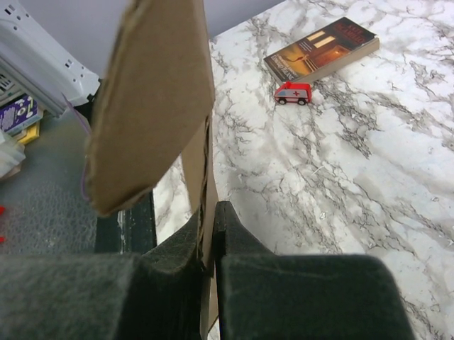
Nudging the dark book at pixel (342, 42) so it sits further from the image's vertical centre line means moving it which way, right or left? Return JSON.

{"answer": "right"}

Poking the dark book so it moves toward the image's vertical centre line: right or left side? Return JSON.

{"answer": "right"}

